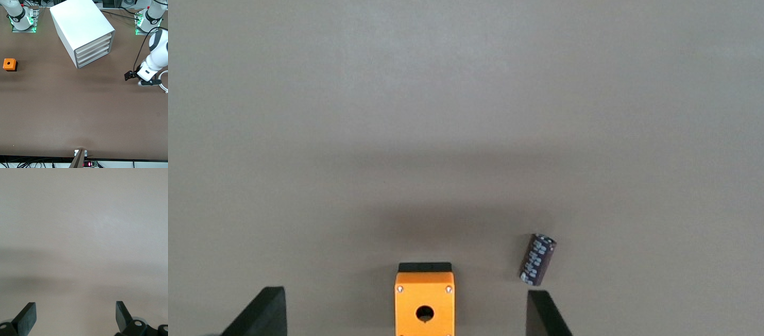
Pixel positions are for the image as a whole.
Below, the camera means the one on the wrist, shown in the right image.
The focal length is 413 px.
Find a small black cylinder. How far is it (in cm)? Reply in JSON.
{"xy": [540, 259], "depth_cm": 53.1}
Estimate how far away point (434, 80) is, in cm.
51.7
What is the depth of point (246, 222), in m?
0.542
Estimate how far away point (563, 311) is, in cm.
57.0
